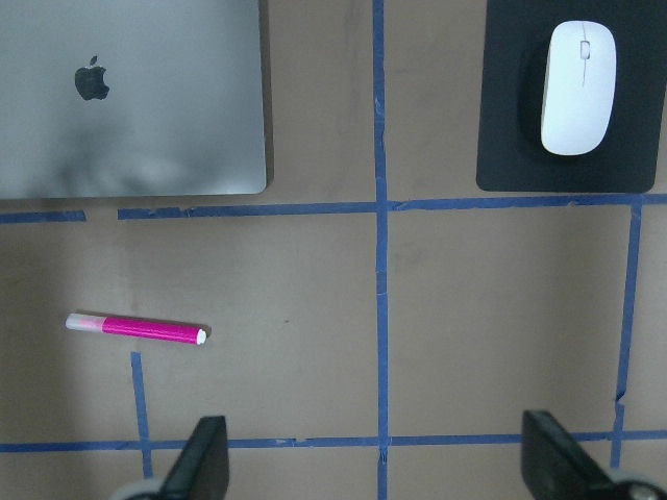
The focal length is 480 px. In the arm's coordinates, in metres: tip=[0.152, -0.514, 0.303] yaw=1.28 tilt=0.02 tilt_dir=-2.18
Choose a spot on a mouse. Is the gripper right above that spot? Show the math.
Mouse: pixel (579, 77)
Where the gripper would land: (354, 276)
Gap right in the picture ≈ 0.196 m
Gap up in the picture ≈ 0.173 m
Picture right, in the arm's axes = (cos(yaw), sin(yaw)) = (cos(1.28), sin(1.28)) = (0.287, 0.958)
Picture up, in the arm's axes = (-sin(yaw), cos(yaw)) = (-0.958, 0.287)
Move = gap right × picture right + gap up × picture up = 0.196 × (0.287, 0.958) + 0.173 × (-0.958, 0.287) = (-0.109, 0.237) m
Goal = tip + move = (0.152, -0.514) + (-0.109, 0.237) = (0.043, -0.277) m
Distance to move = √((-0.109)² + 0.237²) = 0.261 m
Lined up (within 0.02 m)? 0.261 ≥ 0.02, so no
